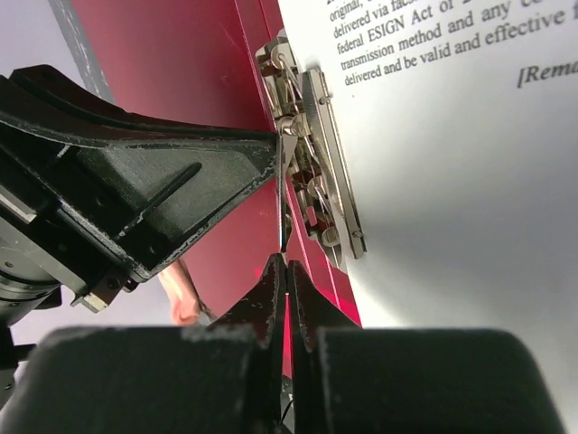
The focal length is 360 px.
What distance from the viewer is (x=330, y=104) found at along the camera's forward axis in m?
0.119

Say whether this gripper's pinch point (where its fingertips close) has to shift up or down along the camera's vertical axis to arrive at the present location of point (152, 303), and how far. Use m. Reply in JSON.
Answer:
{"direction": "down", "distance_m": 0.168}

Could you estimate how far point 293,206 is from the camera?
15.6 cm

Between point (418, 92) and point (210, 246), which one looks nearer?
point (418, 92)

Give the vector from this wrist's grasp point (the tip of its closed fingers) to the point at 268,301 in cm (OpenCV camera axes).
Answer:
(-0.5, 0.2, -5.6)

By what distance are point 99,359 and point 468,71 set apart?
85 mm

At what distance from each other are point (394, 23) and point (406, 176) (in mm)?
41

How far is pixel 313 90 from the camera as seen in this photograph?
0.117 metres

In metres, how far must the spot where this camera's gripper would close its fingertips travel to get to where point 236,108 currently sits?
0.082

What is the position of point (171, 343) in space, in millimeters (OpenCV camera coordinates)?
(-11, 11, 32)

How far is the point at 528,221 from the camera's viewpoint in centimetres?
8.0

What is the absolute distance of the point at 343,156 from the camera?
4.90 inches

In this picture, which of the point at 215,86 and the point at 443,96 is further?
the point at 215,86

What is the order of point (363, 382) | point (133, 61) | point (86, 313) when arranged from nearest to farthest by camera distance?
point (363, 382)
point (133, 61)
point (86, 313)

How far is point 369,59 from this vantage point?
0.324 feet

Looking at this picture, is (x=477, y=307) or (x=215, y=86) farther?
(x=215, y=86)

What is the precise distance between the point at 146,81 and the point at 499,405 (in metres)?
0.302

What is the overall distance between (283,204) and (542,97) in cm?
9.4

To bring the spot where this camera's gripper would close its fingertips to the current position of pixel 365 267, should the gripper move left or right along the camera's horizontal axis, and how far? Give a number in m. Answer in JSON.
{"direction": "right", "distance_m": 0.029}

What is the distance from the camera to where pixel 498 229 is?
0.281 ft

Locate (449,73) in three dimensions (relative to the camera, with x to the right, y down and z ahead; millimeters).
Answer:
(36, -34, 81)

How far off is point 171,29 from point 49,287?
15.4 cm

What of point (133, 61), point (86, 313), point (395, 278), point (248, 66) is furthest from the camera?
point (86, 313)

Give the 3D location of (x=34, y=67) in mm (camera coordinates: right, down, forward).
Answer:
(-112, -67, 152)

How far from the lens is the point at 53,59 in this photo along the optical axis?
0.610 meters

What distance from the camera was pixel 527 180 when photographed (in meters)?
0.076

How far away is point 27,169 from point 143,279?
0.062m
